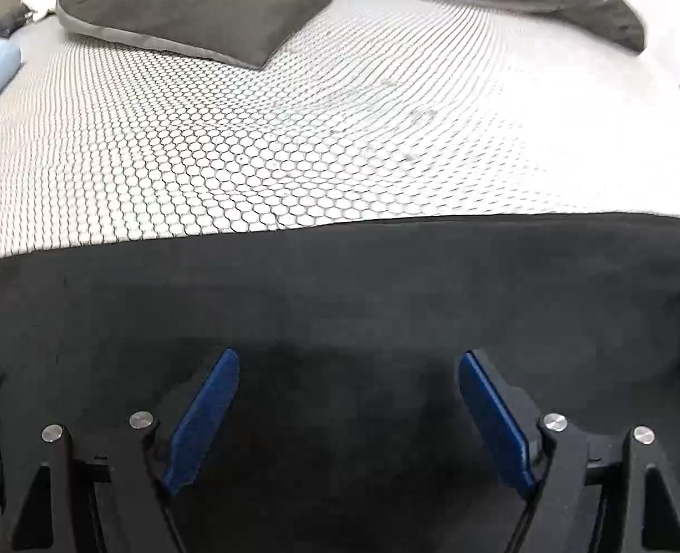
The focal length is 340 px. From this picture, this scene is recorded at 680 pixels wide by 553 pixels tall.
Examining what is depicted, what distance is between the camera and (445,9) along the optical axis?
1.750 ft

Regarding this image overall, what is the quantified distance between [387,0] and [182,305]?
0.688 metres

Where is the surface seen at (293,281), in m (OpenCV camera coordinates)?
(-0.027, 0.003, 0.197)

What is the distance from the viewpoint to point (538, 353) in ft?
0.590

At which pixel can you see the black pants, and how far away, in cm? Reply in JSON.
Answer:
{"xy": [357, 289], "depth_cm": 19.7}

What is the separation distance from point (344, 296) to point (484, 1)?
854 mm

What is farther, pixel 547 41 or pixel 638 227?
pixel 547 41

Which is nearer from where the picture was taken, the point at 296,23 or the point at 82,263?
the point at 82,263

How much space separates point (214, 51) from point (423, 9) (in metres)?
0.437

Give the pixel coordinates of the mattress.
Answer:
(301, 133)

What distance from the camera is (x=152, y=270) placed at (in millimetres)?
195

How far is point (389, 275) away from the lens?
0.665 ft

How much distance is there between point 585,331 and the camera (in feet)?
0.618

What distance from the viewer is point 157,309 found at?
18.2cm

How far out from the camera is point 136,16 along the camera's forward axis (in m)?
0.349

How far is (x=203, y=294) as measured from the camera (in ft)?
0.621

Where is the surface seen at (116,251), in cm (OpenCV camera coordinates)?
(-15.5, -1.6, 20.0)

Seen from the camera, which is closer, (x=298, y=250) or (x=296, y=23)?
(x=298, y=250)

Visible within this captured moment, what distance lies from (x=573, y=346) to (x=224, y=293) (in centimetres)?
22.3
